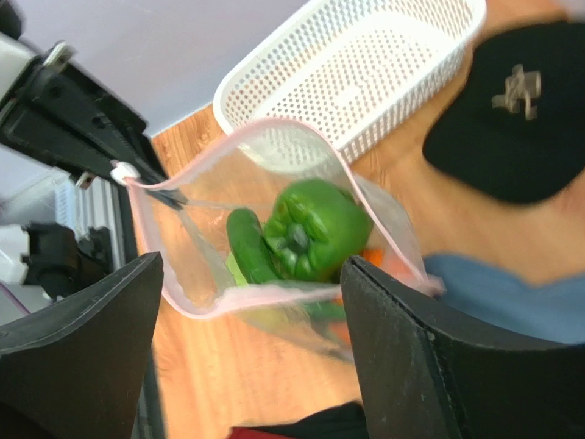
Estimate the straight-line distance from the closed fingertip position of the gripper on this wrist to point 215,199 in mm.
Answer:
147

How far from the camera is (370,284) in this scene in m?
0.115

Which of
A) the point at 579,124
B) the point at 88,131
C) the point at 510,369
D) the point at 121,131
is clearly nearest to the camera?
the point at 510,369

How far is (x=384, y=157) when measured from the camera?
21.74 inches

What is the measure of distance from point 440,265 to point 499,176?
15.1 cm

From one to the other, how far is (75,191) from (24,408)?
0.786 meters

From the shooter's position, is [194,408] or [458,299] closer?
[458,299]

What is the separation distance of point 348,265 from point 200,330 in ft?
1.435

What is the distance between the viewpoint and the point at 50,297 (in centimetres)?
51.2

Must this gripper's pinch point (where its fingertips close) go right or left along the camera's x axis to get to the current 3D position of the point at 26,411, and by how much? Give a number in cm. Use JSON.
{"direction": "left", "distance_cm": 2.5}

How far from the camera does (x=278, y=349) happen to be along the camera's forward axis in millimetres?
486

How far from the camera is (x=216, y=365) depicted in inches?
19.74

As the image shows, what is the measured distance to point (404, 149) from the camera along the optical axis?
54.7cm

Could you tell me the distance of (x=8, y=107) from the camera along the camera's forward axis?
234mm

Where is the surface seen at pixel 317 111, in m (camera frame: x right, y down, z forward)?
(0.037, -0.167, 0.618)

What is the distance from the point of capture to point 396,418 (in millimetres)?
93

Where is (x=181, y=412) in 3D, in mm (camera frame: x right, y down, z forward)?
(-142, 247, 489)

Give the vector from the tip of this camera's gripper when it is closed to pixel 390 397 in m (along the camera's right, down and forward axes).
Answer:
(0.040, 0.026, -0.052)

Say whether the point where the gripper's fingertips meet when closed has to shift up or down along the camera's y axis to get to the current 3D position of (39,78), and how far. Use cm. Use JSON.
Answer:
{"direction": "up", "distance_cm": 10.7}

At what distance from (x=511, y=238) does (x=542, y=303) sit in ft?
0.487

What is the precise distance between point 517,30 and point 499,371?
0.524 meters

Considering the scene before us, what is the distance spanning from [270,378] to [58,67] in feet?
1.291

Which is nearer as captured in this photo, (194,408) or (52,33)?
(194,408)

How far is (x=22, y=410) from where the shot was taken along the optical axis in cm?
5.7

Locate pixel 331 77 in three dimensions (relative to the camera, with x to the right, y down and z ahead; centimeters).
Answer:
(6.2, -22.9, 64.0)

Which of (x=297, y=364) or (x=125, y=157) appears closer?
(x=125, y=157)

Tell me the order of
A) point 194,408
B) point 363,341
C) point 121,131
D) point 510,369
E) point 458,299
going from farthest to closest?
point 194,408 > point 458,299 > point 121,131 > point 363,341 > point 510,369
